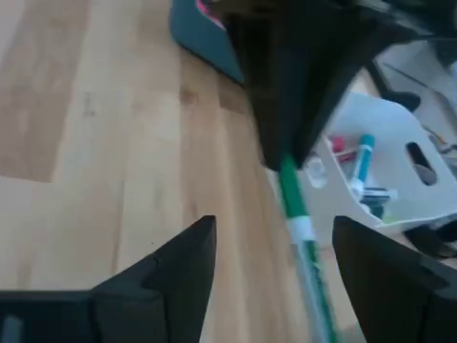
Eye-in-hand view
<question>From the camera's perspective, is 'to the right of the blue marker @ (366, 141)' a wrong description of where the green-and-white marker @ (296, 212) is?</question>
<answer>yes</answer>
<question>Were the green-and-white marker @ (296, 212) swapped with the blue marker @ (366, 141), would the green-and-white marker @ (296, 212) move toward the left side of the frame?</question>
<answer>no</answer>
